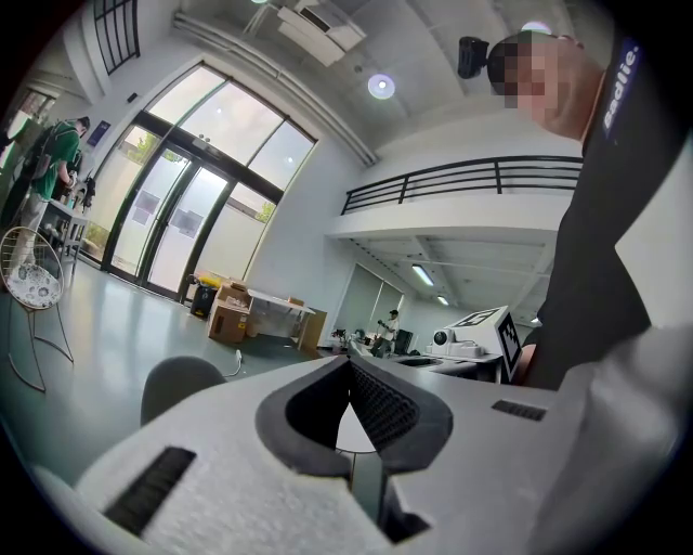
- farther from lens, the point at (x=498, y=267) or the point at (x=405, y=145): the point at (x=405, y=145)
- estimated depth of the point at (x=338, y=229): 3.38 m
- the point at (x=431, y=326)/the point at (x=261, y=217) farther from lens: the point at (x=431, y=326)
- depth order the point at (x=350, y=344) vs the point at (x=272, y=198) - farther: the point at (x=350, y=344)
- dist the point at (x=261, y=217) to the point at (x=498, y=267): 4.72 m
